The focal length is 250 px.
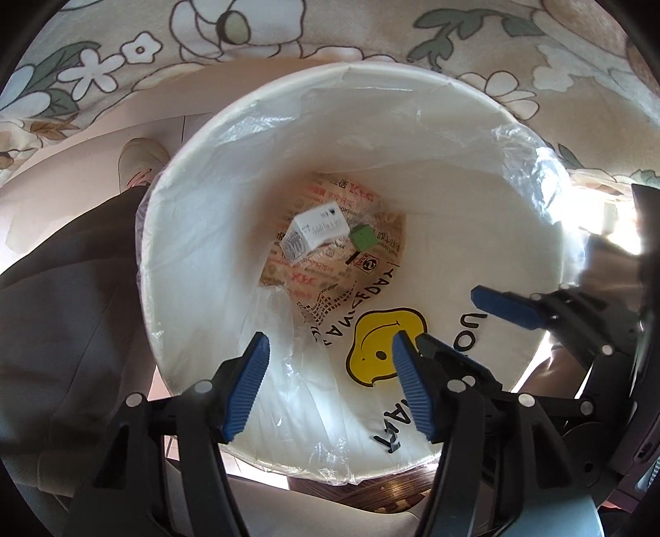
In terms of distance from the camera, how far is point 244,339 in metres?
0.167

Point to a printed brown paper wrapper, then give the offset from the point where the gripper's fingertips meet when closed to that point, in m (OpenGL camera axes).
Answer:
(330,285), offset (-0.004, 0.019, -0.240)

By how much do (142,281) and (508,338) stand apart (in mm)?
243

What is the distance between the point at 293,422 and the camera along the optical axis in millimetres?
148

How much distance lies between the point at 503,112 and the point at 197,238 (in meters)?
0.152

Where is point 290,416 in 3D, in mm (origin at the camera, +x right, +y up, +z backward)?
(-29, -96, -150)

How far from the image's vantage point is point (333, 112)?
9.1 centimetres

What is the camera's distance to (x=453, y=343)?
0.715 ft

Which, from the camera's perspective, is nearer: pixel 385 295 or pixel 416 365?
pixel 416 365

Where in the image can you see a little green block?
[363, 239]

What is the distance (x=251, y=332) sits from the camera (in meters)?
0.178

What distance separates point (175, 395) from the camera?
0.260ft

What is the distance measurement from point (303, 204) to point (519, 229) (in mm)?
267

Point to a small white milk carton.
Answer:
(313, 231)

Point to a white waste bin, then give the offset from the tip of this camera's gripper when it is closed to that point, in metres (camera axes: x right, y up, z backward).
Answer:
(198, 173), offset (-0.046, 0.069, 0.058)

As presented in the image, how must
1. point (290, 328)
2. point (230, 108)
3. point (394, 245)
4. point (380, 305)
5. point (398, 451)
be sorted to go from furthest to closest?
point (394, 245), point (380, 305), point (290, 328), point (398, 451), point (230, 108)

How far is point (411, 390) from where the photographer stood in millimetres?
88

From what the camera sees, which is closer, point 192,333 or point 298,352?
point 192,333

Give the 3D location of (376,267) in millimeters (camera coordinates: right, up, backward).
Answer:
(61, 10, -353)

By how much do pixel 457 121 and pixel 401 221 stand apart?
0.236 meters

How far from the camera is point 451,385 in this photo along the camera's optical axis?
0.241ft
